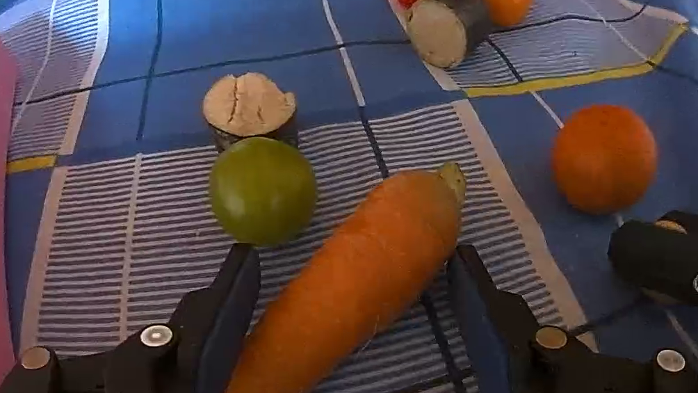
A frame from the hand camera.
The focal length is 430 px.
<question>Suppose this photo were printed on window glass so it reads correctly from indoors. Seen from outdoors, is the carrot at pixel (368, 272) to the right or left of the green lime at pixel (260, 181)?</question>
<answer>left</answer>
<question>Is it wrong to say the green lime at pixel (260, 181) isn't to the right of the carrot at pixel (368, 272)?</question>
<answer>no</answer>
